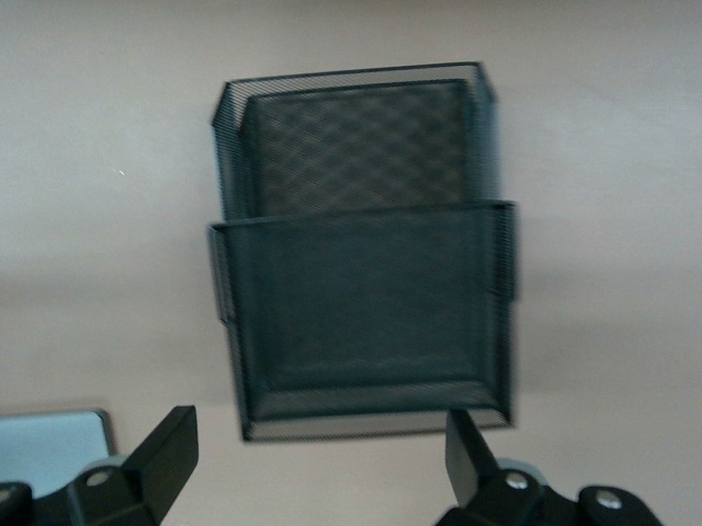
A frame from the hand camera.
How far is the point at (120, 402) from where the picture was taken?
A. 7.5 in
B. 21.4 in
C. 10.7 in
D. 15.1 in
B
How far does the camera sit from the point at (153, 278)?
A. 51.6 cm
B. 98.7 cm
A
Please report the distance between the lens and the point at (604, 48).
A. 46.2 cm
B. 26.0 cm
A
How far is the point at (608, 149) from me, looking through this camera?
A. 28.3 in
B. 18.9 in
B
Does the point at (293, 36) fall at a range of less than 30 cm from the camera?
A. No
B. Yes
A
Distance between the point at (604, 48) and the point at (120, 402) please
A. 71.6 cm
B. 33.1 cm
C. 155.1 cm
A
